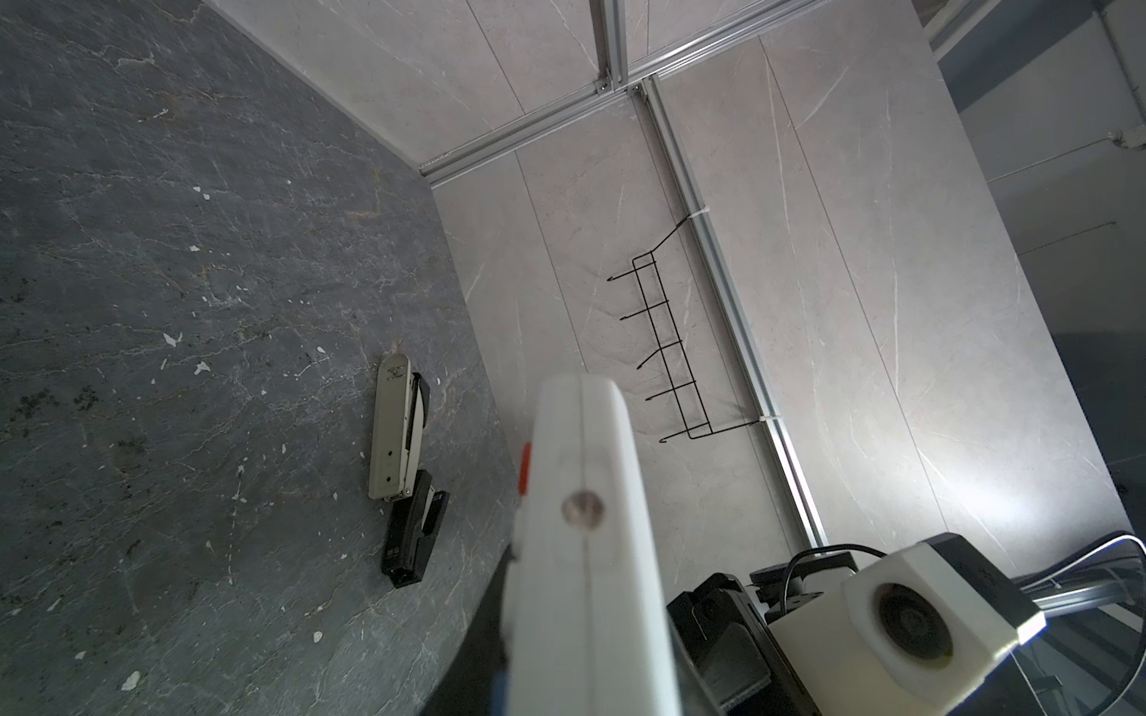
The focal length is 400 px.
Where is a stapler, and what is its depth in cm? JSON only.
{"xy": [400, 483], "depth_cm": 40.2}
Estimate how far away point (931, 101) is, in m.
0.694
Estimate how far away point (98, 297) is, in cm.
24.0
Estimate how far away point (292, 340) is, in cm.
36.6
